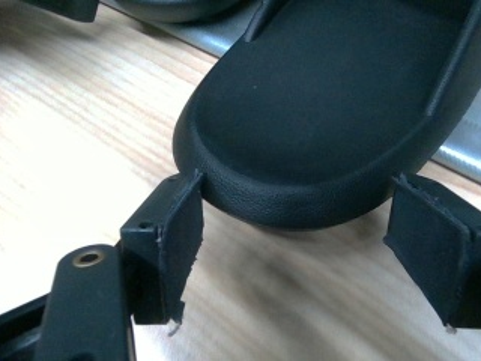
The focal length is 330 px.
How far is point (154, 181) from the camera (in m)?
0.147
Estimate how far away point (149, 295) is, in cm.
7.1
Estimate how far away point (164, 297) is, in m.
0.070
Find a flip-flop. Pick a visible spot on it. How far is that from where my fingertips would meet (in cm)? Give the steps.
Where the fingertips would meet: pixel (289, 199), depth ≈ 11.2 cm
Flip-flop: pixel (329, 103), depth ≈ 11.8 cm
Forward = object depth - fingertip depth = 11.8 - 11.2 = 0.6 cm
Right of the fingertips ≈ 1.5 cm
Down from the fingertips ≈ -3.4 cm
Straight-line distance = √(forward² + right² + down²) = √(0.6² + 1.5² + (-3.4)²) = 3.8 cm
